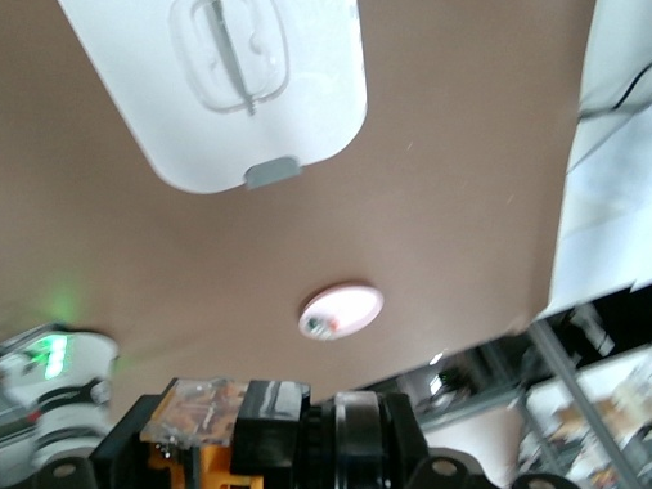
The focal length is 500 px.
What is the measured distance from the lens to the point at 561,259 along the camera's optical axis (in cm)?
123.9

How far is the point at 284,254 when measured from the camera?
0.934 m

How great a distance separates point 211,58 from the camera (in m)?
0.449

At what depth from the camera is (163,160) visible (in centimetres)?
51.9

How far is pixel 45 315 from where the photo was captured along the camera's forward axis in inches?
34.74

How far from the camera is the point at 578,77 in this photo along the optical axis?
0.801 meters

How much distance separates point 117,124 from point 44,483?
611 mm

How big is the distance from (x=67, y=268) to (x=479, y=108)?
0.717 m

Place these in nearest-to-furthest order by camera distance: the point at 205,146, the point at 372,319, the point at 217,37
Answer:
the point at 217,37
the point at 205,146
the point at 372,319

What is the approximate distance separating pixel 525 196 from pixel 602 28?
1.119ft

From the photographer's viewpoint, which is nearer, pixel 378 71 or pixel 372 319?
pixel 378 71

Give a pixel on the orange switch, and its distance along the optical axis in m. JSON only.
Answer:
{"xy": [226, 456], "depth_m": 0.121}

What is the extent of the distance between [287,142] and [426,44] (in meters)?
0.273

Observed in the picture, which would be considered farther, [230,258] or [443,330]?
[443,330]

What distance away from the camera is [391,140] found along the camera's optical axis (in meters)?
0.793

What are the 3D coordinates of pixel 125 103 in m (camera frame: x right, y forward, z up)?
(-0.189, 0.459, 0.133)

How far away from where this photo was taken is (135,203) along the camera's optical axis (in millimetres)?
747

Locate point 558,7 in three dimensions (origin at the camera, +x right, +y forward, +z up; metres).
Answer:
(0.318, 0.690, 0.325)
